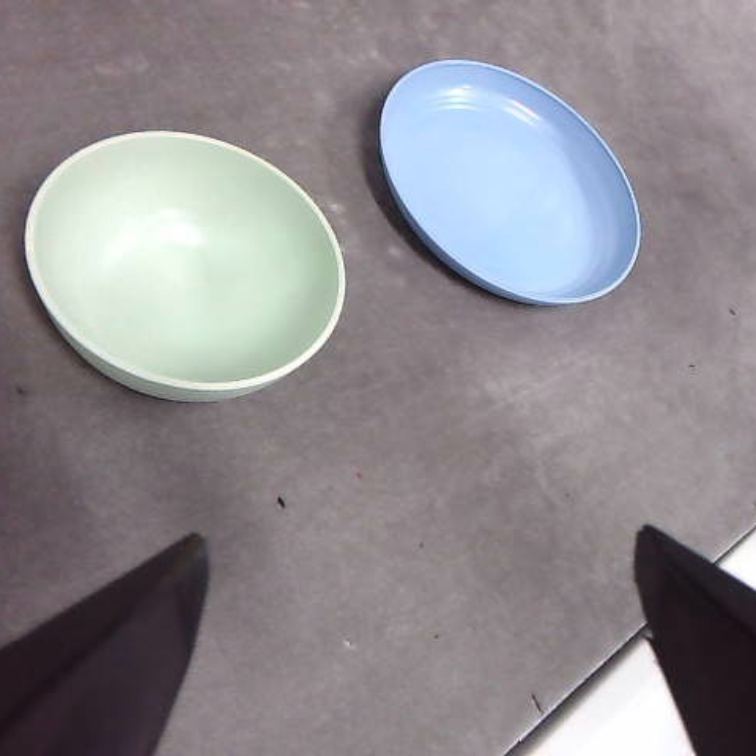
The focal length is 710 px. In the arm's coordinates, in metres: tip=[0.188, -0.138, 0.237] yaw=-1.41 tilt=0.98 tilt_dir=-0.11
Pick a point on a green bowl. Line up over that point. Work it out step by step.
Green bowl: at (186, 266)
Spot straight below the gripper: (235, 720)
Gap right in the picture ~ -0.056 m
Gap up in the picture ~ 0.204 m
Picture right, in the arm's axes = (cos(yaw), sin(yaw)) = (cos(-1.41), sin(-1.41)) = (0.160, -0.987)
Picture up, in the arm's axes = (-sin(yaw), cos(yaw)) = (0.987, 0.160)
Move = gap right * picture right + gap up * picture up = -0.056 * (0.160, -0.987) + 0.204 * (0.987, 0.160) = (0.192, 0.088) m
Target = tip + move = (0.188, -0.138) + (0.192, 0.088) = (0.380, -0.050) m
Distance to move = sqrt(0.192**2 + 0.088**2) = 0.211 m
Lined up before moving (within 0.02 m)? 0.211 >= 0.02, so no
